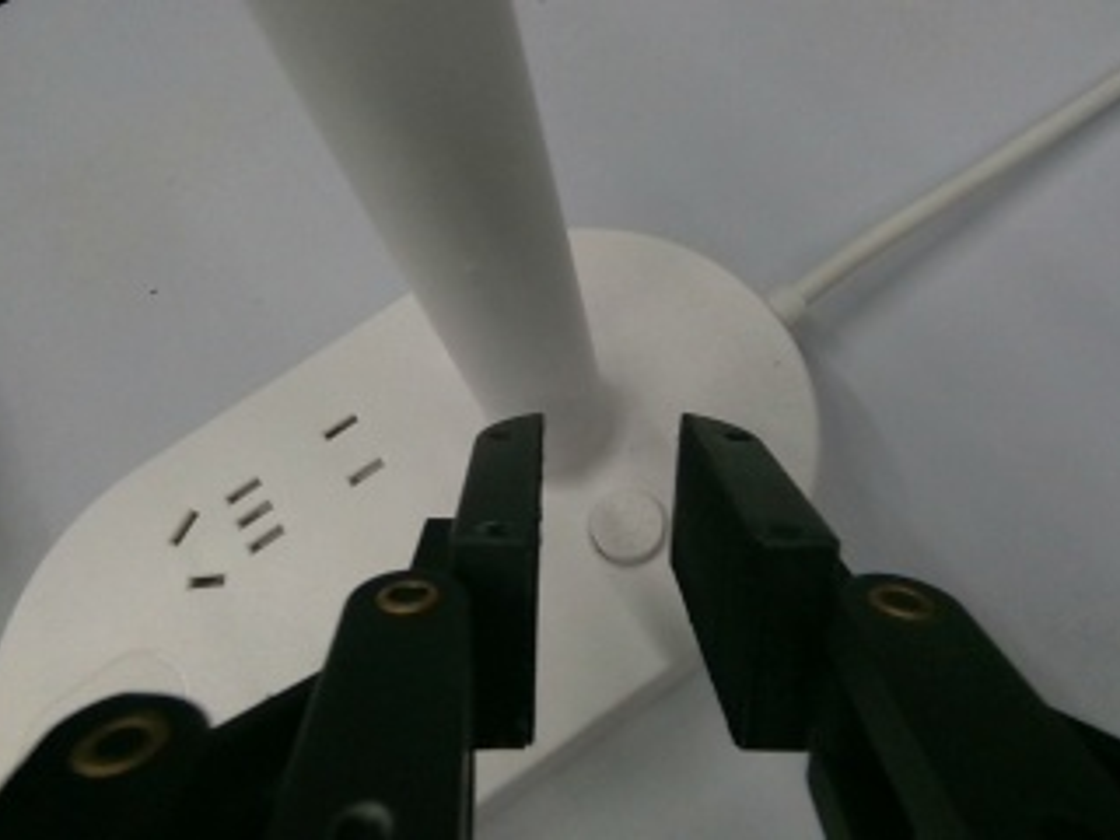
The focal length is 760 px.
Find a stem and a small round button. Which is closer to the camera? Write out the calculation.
Stem: at (442, 176), depth ≈ 7.7 cm
Small round button: at (628, 523), depth ≈ 14.1 cm
Depths: 7.7 < 14.1
Closer: stem
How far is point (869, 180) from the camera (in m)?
0.20
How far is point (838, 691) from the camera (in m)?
0.07
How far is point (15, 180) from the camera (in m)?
0.27
